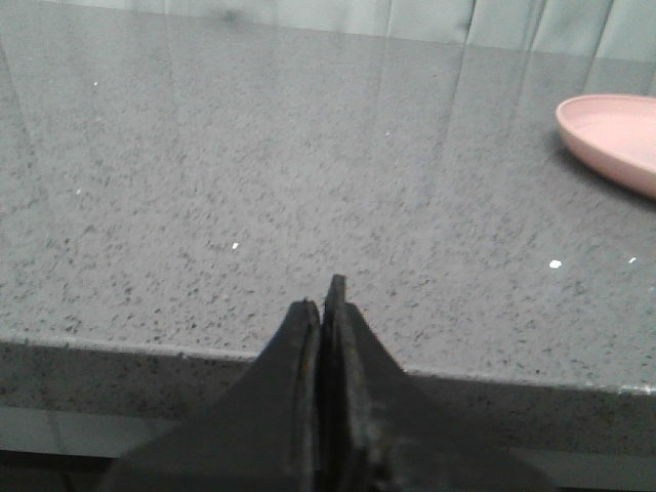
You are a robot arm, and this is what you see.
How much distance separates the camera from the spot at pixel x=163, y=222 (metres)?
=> 0.256 metres.
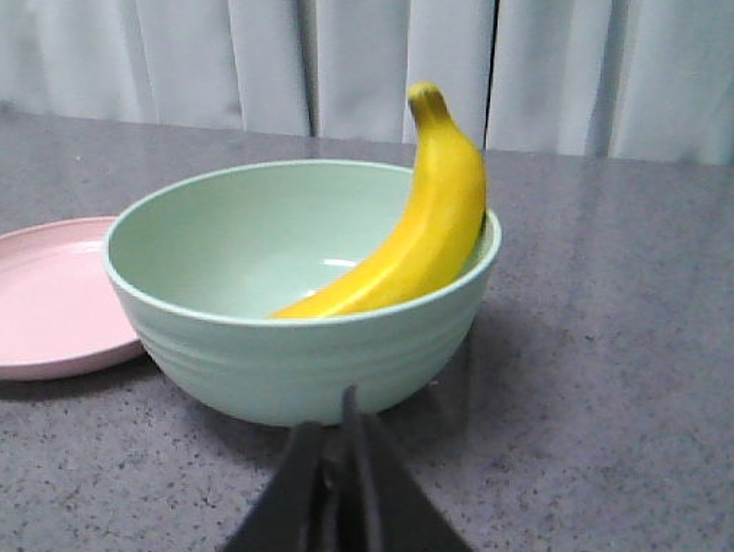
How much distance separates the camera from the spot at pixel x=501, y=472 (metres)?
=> 0.342 metres.
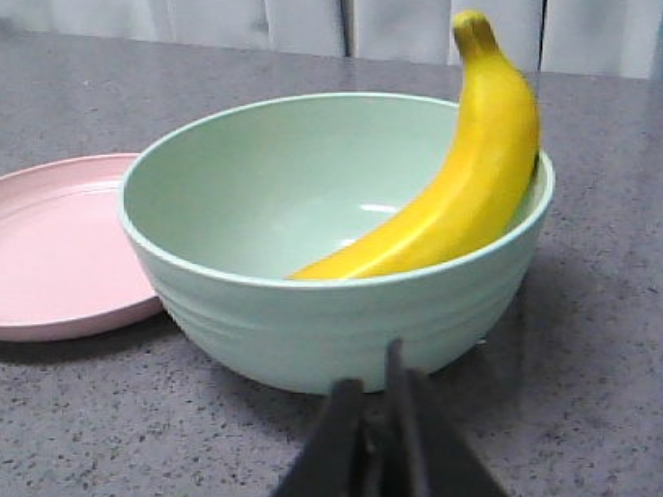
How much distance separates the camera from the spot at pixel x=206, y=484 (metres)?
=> 0.340 metres.
